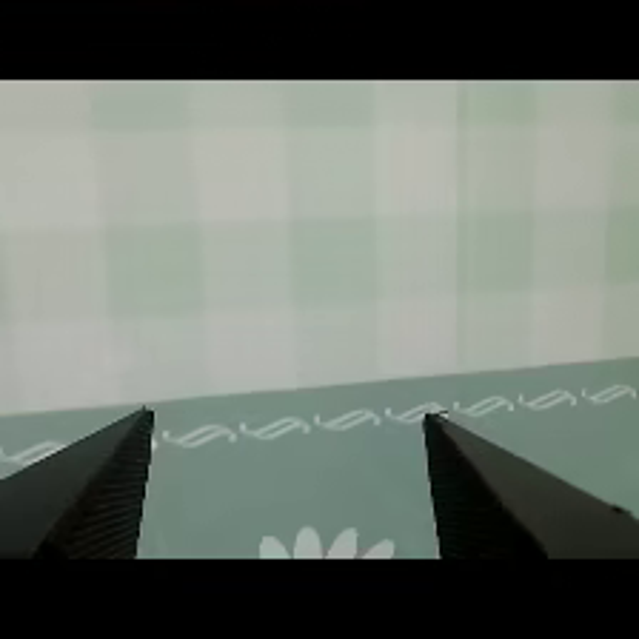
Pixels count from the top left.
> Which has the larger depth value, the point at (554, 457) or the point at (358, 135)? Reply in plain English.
The point at (554, 457).
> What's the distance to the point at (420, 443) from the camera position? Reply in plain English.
Depth: 33.2 centimetres.
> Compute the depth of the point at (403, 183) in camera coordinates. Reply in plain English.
Roughly 30.4 centimetres.
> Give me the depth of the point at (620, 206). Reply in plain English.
Roughly 32.9 centimetres from the viewpoint.
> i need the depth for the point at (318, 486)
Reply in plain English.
Approximately 32.4 centimetres.
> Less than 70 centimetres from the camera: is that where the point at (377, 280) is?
yes
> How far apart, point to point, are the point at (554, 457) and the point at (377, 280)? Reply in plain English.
It comes to 13.5 centimetres.
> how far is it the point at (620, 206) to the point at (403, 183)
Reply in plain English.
Roughly 11.1 centimetres.
